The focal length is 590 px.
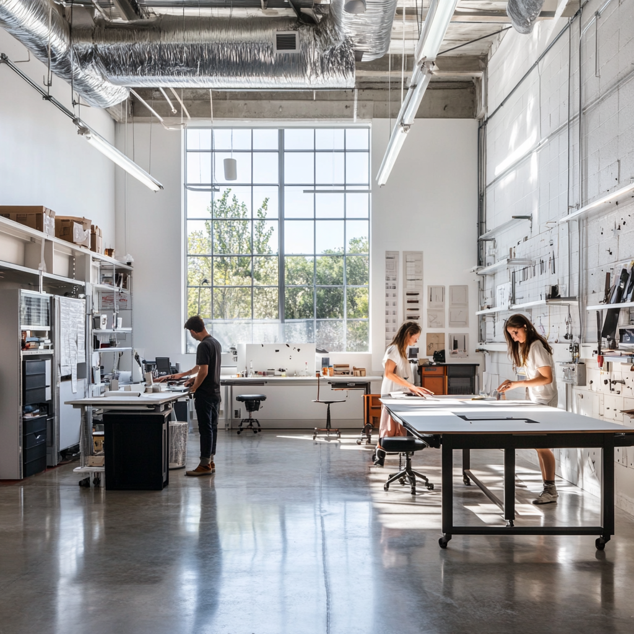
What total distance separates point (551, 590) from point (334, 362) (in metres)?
6.56

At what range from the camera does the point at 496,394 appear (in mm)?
5355

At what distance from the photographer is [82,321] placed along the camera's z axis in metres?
7.14

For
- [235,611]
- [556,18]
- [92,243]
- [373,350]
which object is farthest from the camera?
[373,350]

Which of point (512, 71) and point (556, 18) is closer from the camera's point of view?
point (556, 18)

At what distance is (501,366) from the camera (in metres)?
8.34

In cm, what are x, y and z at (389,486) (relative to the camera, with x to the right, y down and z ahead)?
(66, 155, 540)

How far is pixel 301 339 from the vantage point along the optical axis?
9.81 metres

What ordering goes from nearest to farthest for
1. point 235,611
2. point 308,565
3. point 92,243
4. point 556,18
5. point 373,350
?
point 235,611 → point 308,565 → point 556,18 → point 92,243 → point 373,350

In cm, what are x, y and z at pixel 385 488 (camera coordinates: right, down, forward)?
(61, 153, 528)

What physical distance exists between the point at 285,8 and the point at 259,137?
9.79ft

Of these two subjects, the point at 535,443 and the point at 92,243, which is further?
the point at 92,243

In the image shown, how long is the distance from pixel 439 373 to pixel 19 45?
22.4 ft

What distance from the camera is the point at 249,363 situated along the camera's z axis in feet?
30.1

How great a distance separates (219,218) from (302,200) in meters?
1.42

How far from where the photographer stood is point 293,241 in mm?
9867

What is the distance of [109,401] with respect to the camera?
5.17 m

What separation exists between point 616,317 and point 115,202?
774 centimetres

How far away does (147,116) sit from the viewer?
32.0 feet

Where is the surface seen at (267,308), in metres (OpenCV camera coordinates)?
(-0.82, -0.15, 9.82)

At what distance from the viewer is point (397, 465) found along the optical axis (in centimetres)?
635

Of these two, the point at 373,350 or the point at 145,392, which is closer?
the point at 145,392

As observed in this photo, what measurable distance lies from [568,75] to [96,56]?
4693mm
